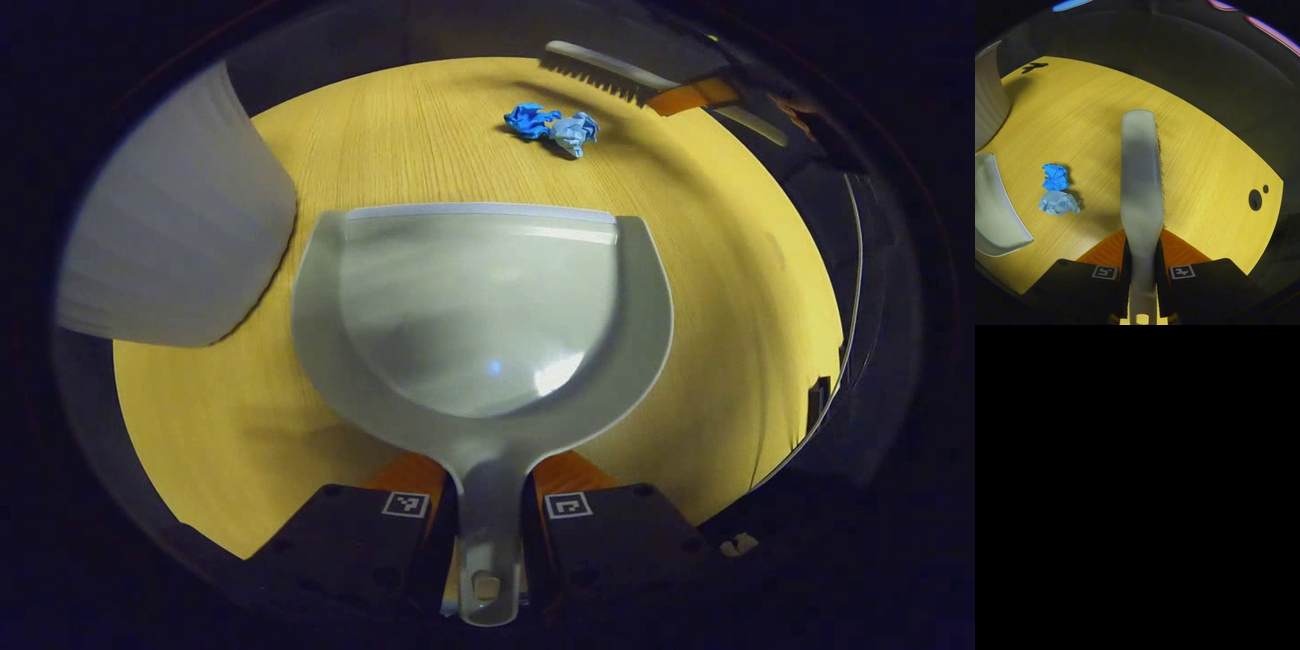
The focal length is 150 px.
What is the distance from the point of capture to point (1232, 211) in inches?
8.03

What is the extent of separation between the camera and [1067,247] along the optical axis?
147 mm

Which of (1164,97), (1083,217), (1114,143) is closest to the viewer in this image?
(1083,217)

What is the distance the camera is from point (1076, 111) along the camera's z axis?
23.3cm

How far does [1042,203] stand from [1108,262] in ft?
0.415

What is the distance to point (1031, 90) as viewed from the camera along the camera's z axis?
0.796 ft

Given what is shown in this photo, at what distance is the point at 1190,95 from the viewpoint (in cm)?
26.1

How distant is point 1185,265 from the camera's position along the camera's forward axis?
6.2cm

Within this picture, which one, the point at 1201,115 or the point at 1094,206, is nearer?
the point at 1094,206

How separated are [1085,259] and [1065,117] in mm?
243

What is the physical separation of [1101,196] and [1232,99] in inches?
11.61

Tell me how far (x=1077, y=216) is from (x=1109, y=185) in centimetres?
6.7

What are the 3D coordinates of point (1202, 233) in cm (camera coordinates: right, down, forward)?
(10.2, 12.5, 18.3)

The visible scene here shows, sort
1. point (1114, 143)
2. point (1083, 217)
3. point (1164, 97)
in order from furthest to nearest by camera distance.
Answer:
point (1164, 97), point (1114, 143), point (1083, 217)

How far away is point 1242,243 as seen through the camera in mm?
181

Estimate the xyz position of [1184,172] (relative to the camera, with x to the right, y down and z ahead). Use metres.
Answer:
(0.074, 0.017, 0.219)

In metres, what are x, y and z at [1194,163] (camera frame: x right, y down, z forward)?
(0.094, 0.002, 0.227)

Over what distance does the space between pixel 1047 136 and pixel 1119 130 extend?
0.124m

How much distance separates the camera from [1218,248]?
17.4cm

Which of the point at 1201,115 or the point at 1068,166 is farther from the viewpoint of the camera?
the point at 1201,115

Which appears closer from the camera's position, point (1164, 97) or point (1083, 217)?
point (1083, 217)

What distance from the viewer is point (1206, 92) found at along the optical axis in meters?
0.229

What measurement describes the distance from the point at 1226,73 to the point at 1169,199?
26.0 cm
